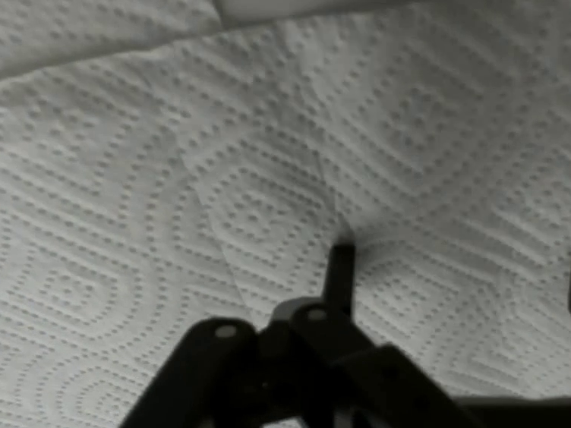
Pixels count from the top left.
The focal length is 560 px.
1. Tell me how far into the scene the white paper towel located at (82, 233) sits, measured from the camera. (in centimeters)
~16.2 centimeters.
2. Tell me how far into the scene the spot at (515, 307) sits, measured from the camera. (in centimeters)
~16.4 centimeters.
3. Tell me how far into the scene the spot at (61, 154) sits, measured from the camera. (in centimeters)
~14.6 centimeters.
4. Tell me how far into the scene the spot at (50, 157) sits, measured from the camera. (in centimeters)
~14.7 centimeters.
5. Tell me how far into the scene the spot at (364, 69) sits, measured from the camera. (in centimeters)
~12.2 centimeters.
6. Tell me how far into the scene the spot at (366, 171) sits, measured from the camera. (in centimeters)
~13.9 centimeters.
